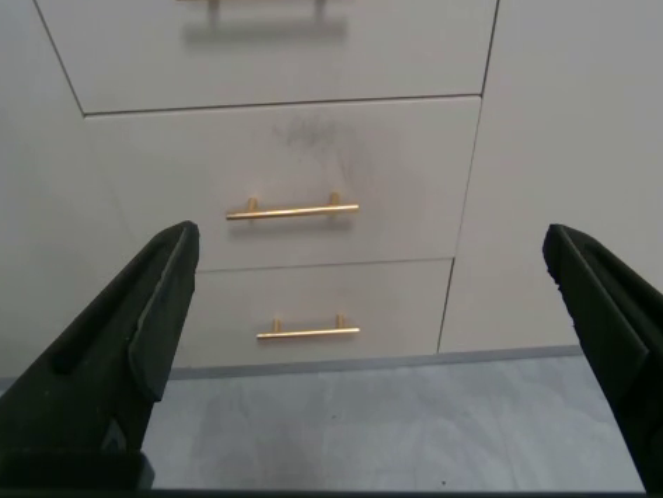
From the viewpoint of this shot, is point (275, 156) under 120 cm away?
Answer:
Yes
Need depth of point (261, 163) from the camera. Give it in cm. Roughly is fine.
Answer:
52 cm, roughly.
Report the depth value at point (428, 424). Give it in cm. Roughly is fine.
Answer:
75 cm from the camera.
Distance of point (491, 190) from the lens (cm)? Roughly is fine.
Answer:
The depth is 56 cm.
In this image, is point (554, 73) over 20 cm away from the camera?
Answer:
Yes
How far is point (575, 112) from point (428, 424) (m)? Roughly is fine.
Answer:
Best guess: 0.52 m.
